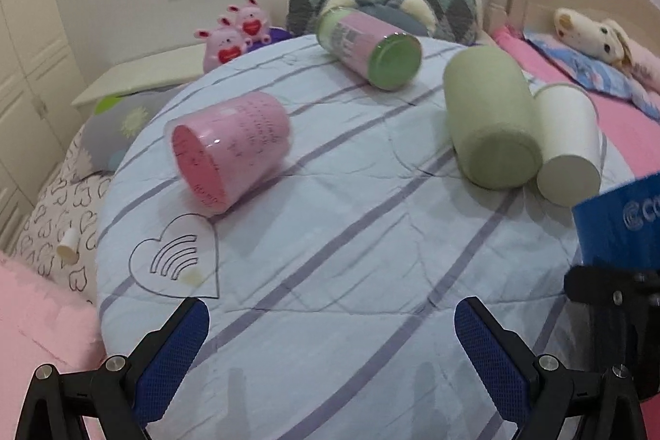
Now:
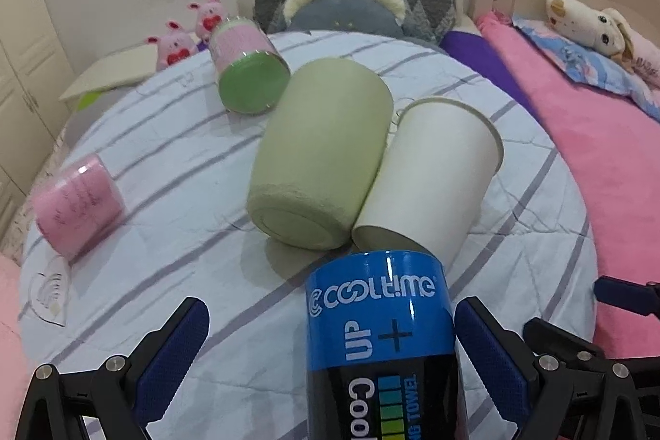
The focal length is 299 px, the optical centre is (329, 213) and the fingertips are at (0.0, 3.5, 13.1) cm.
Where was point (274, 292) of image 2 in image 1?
[489, 221]
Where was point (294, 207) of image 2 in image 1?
[524, 140]
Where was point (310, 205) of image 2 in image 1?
[532, 140]
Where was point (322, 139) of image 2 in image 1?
[519, 98]
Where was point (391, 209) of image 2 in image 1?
[571, 147]
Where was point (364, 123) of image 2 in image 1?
[528, 94]
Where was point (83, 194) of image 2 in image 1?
[263, 127]
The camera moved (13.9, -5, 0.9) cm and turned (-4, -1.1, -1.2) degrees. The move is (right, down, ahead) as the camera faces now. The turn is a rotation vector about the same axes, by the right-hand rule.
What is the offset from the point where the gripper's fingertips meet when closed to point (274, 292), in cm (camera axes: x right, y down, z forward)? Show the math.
In image 1: (489, 221)
Lens distortion: too large to triangulate
Estimated depth ≈ 16.4 cm
Right of the camera = (x - centre x) · depth / focal length = (274 - 329) · 16.4 / 299 = -3.0 cm
Down from the camera = (y - centre y) · depth / focal length = (292 - 213) · 16.4 / 299 = 4.3 cm
From the fingertips = (right, down, depth) - fingertips = (-3.0, 4.3, 16.4) - (0.0, 3.5, 13.1) = (-3.0, 0.8, 3.3) cm
Between the fingers? no
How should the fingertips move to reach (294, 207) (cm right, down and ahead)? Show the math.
In image 1: (524, 140)
Lens distortion: too large to triangulate
Estimated depth ≈ 13.8 cm
Right of the camera = (x - centre x) · depth / focal length = (294 - 329) · 13.8 / 299 = -1.6 cm
Down from the camera = (y - centre y) · depth / focal length = (207 - 213) · 13.8 / 299 = -0.3 cm
From the fingertips = (right, down, depth) - fingertips = (-1.6, -0.3, 13.8) - (0.0, 3.5, 13.1) = (-1.6, -3.8, 0.7) cm
Between the fingers? no
